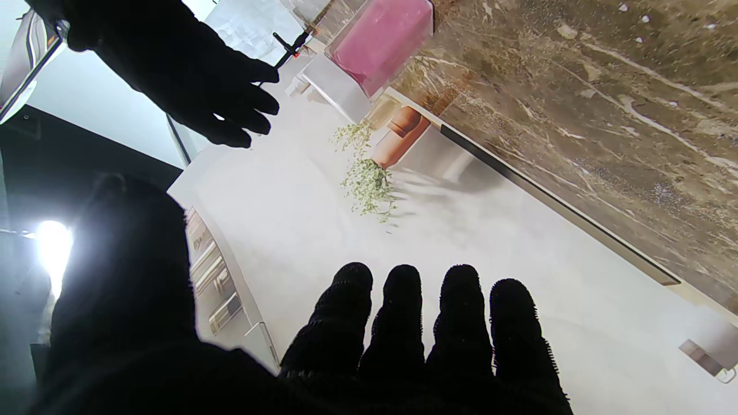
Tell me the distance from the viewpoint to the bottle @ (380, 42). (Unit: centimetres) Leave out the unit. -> 30.7
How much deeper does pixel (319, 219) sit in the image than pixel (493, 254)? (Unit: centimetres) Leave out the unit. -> 21.3
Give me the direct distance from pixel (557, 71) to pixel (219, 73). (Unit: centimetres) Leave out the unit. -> 28.0
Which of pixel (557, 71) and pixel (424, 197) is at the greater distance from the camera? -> pixel (424, 197)
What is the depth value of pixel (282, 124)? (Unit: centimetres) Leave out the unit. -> 99.8
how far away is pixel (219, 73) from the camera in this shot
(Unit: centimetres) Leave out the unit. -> 27.5
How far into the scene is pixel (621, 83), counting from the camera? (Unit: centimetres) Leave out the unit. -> 20.7
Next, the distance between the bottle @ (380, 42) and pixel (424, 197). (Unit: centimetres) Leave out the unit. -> 42.0
